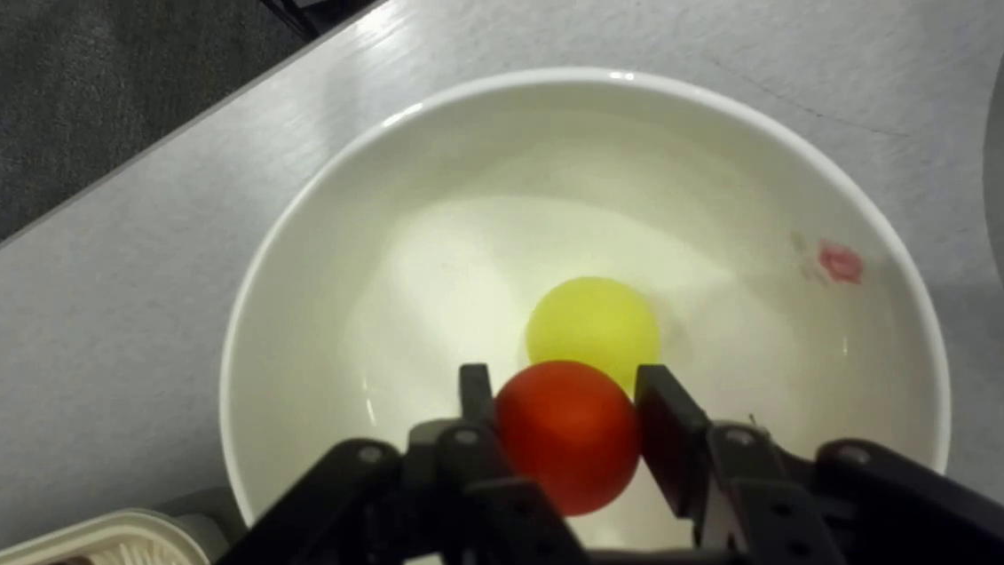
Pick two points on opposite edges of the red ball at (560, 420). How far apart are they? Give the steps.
Actual span ≈ 3.7 cm
Edges: (515, 375), (626, 486)
Apparent span = √((626 - 515)² + (486 - 375)²) = 157 px
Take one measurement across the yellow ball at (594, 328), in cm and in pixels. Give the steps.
Actual span ≈ 3.9 cm
Edges: (534, 309), (658, 348)
Apparent span = √((658 - 534)² + (348 - 309)²) = 130 px
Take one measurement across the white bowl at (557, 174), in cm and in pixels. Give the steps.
Actual span ≈ 16.4 cm
Edges: (235, 307), (909, 257)
Apparent span = √((909 - 235)² + (307 - 257)²) = 676 px
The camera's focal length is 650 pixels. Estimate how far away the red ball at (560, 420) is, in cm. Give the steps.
Distance = focal length × actual span / apparent span = 650 × 3.7 / 157 = 15.3 cm
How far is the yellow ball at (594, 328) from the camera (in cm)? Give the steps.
Distance = focal length × actual span / apparent span = 650 × 3.9 / 130 = 19.5 cm
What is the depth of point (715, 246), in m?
0.19
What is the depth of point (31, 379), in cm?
28.2
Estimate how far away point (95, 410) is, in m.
0.28
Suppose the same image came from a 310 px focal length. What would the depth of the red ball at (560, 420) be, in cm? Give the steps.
Distance = focal length × actual span / apparent span = 310 × 3.7 / 157 = 7.3 cm
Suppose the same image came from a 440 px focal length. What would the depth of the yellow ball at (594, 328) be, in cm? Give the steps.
Distance = focal length × actual span / apparent span = 440 × 3.9 / 130 = 13.2 cm
